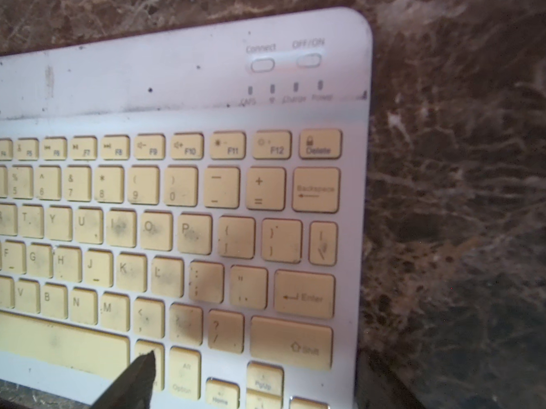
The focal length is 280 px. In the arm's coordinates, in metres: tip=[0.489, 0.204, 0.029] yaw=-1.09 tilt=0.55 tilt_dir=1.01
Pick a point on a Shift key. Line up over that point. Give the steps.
Shift key: at (285, 342)
Where the gripper would land: (259, 359)
Error right in the picture ~ 0.010 m
Error up in the picture ~ 0.007 m
Picture right, in the arm's axes = (cos(yaw), sin(yaw)) = (cos(-1.09), sin(-1.09)) = (0.462, -0.887)
Picture up, in the arm's axes = (-sin(yaw), cos(yaw)) = (0.887, 0.462)
Move = error right * picture right + error up * picture up = 0.010 * (0.462, -0.887) + 0.007 * (0.887, 0.462) = (0.011, -0.006) m
Goal = tip + move = (0.489, 0.204) + (0.011, -0.006) = (0.500, 0.198) m
Length of the move = sqrt(0.011**2 + (-0.006)**2) = 0.013 m
Lined up before the move (within 0.02 m)? 0.013 < 0.02, so yes
